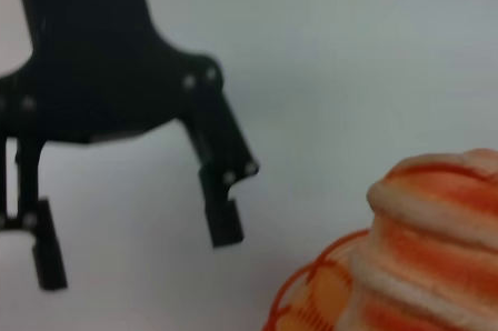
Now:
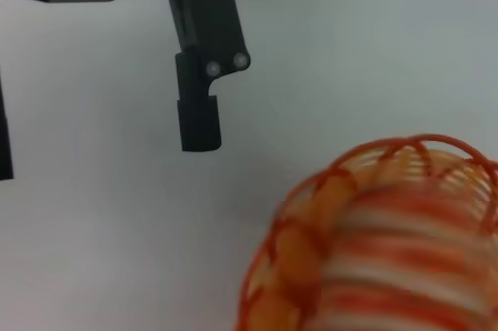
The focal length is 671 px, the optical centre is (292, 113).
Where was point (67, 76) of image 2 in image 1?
[109, 197]
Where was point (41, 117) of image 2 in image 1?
[91, 235]
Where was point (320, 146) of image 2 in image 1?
[333, 231]
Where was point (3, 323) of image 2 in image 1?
out of view
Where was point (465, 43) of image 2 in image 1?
[450, 126]
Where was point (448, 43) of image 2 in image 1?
[435, 127]
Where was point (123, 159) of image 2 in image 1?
[164, 263]
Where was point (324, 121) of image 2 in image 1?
[334, 209]
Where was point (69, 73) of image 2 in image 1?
[111, 195]
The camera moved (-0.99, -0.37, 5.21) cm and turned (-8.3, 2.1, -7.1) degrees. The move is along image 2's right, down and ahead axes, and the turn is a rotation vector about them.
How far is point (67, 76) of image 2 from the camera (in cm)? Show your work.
Match in image 1: (109, 197)
Lens distortion: small
With the camera's turn undone = (109, 197) rotated by (8.3, -2.1, 7.1) degrees = (80, 75)
Parallax in x = 80 − 67 = 13 px
Pixels from centre = 80 − 292 = -212 px
Depth = (focal length × move right − pixels from centre × move ahead) ÷ parallax = (671 × (-0.99) − (-212) × 5.21) ÷ 13 = (-664.29 − (-1104.52)) ÷ 13 = 440.23 ÷ 13 = 33.9 cm
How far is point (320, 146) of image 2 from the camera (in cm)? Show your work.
Match in image 1: (333, 231)
Lens distortion: small
With the camera's turn undone = (333, 231) rotated by (8.3, -2.1, 7.1) degrees = (299, 135)
Parallax in x = 299 − 320 = -21 px
Pixels from centre = 299 − 292 = 7 px
Depth = (focal length × move right − pixels from centre × move ahead) ÷ parallax = (671 × (-0.99) − 7 × 5.21) ÷ (-21) = (-664.29 − 36.47) ÷ (-21) = -700.76 ÷ (-21) = 33.4 cm
